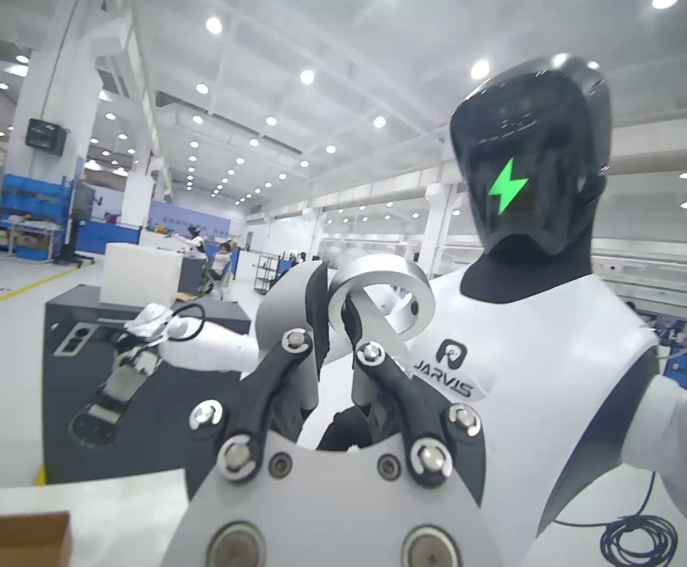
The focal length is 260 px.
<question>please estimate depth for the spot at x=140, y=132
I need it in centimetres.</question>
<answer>Its depth is about 613cm.</answer>
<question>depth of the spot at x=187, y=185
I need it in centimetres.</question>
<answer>I'd say 707cm.</answer>
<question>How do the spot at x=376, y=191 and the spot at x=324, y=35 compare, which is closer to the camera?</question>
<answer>The spot at x=324, y=35 sits closer.</answer>
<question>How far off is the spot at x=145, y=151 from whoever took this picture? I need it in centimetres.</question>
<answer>It's about 631cm away.</answer>
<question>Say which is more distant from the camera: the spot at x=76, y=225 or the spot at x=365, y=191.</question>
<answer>The spot at x=365, y=191 is the more distant one.</answer>
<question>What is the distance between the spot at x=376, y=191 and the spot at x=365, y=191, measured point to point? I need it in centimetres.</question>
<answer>Straight line: 37cm.</answer>
